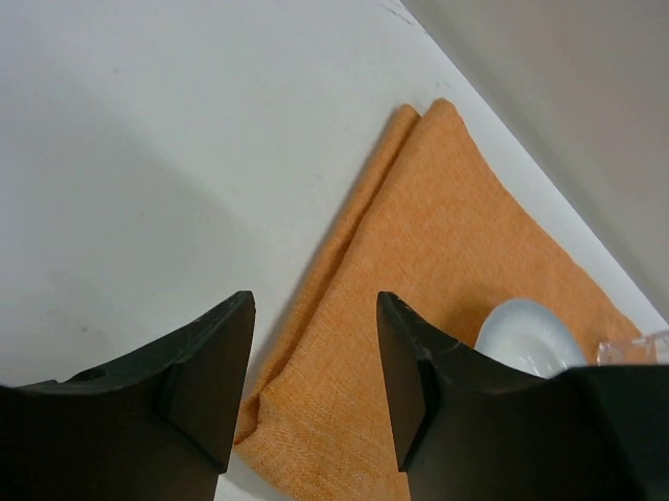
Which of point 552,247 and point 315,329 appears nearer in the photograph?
point 315,329

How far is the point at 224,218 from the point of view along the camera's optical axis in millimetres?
268

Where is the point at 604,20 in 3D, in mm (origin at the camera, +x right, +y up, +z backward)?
(285, 252, -431)

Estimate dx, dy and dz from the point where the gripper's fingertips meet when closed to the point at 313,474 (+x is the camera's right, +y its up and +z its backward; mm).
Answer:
(-7, -101, -68)

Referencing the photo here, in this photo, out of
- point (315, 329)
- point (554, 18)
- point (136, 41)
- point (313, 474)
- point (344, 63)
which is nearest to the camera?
point (313, 474)

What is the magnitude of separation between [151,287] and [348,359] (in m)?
0.131

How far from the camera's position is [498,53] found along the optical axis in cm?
50.1

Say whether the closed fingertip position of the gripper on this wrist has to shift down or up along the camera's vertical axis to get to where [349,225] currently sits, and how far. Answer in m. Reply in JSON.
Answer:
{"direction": "up", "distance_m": 0.039}

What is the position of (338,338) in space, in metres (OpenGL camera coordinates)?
(0.001, -0.053, -0.263)

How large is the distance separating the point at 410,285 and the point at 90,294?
0.222 m

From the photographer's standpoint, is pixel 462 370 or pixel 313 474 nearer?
pixel 462 370

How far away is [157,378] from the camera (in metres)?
0.072

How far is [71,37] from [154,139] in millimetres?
77

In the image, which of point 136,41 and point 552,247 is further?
point 552,247

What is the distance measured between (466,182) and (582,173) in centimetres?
26.3

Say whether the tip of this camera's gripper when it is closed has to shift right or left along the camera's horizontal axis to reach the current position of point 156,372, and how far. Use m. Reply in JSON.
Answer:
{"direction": "left", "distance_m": 0.028}

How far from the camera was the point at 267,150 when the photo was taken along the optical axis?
304mm

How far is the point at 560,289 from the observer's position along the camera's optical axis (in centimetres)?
45.9

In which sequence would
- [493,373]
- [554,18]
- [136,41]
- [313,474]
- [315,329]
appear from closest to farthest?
[493,373], [313,474], [315,329], [136,41], [554,18]

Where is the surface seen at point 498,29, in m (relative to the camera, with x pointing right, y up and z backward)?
(0.192, 0.270, -0.483)

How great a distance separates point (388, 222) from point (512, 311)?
5.28 inches

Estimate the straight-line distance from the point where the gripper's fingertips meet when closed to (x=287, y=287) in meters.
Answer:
0.132

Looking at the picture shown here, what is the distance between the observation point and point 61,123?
23.0cm

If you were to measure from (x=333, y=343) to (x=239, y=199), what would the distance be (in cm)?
11.5

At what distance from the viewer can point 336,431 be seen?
245 millimetres

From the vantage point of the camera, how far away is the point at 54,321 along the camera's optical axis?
20.0cm

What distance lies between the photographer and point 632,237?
0.598 metres
